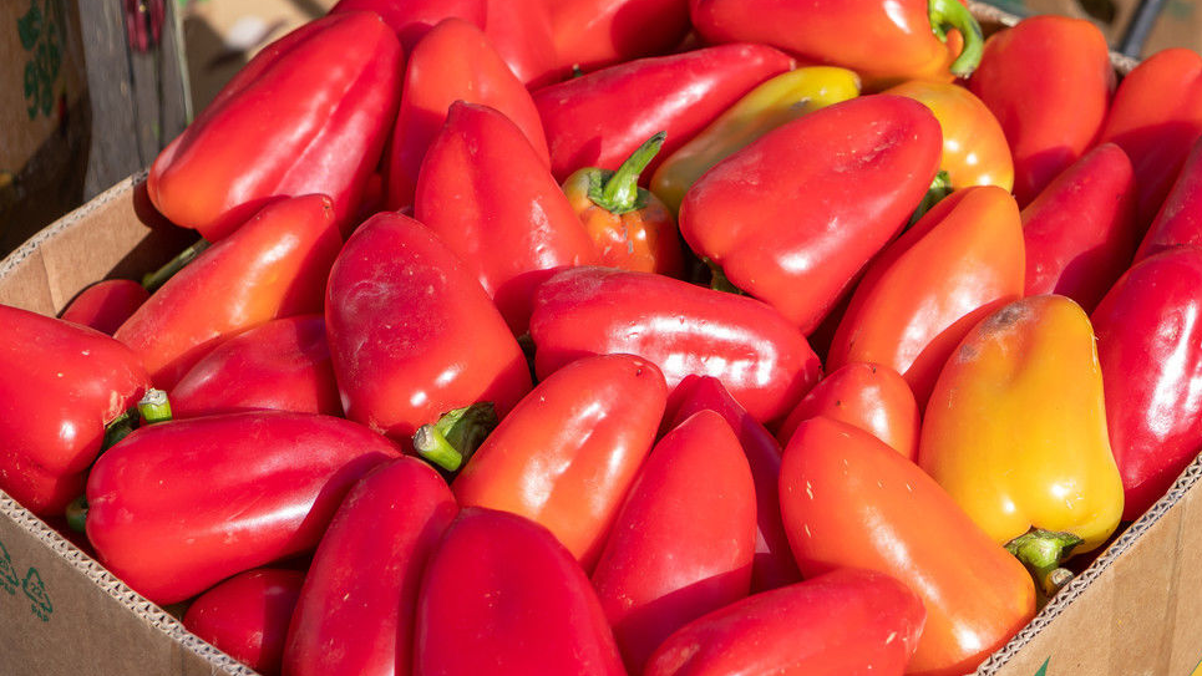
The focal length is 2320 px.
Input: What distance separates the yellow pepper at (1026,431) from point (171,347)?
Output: ~35.1 cm
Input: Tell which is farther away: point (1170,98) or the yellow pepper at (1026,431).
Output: Point (1170,98)
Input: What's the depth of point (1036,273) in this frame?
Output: ~99.8 cm
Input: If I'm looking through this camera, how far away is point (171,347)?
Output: ~95.1 cm
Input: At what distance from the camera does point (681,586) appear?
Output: ~83.2 cm
